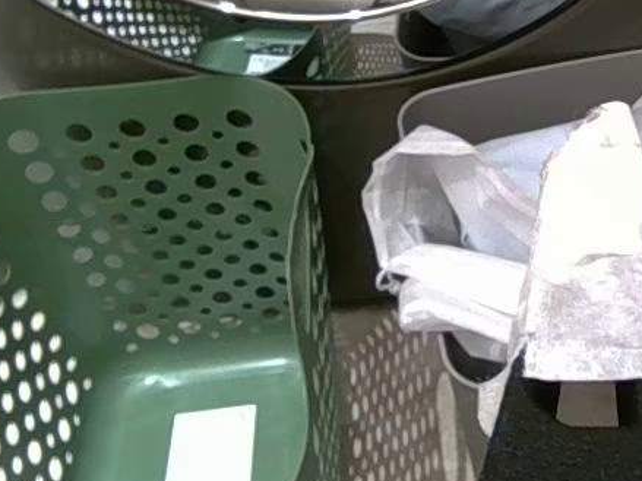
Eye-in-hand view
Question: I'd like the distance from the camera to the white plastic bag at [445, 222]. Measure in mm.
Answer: The depth is 599mm.

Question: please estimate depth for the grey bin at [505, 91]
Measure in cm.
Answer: Around 68.5cm.

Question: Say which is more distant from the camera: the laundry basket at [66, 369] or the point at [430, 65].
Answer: My answer is the laundry basket at [66, 369].

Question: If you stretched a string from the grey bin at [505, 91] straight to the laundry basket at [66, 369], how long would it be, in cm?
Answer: The distance is about 44.6cm.

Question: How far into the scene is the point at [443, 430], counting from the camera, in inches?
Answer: 33.1in or so.

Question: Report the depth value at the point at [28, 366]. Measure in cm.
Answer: Around 83.1cm.

